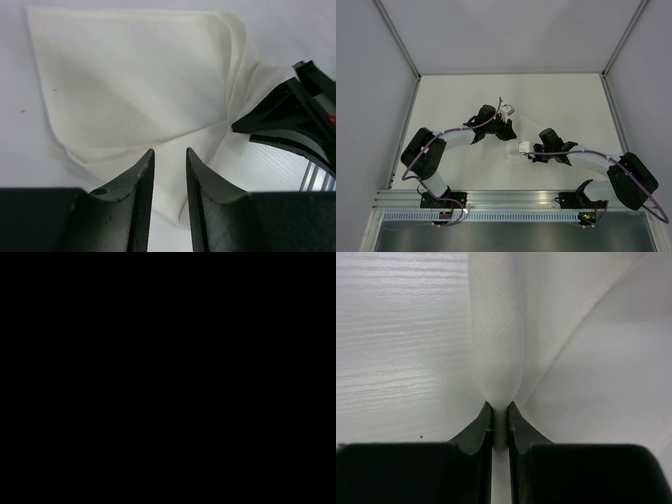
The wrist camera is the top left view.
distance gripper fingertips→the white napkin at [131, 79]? 10.2 centimetres away.
